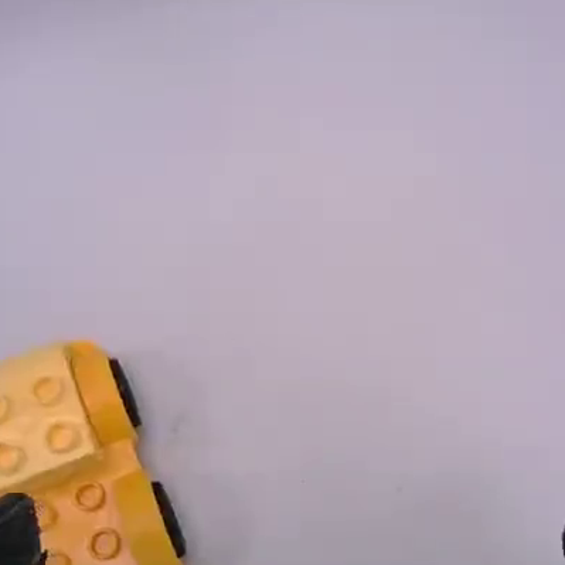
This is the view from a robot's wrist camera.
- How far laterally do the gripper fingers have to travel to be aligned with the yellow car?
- 3.2 inches left.
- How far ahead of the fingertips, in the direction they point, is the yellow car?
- 2.7 inches.
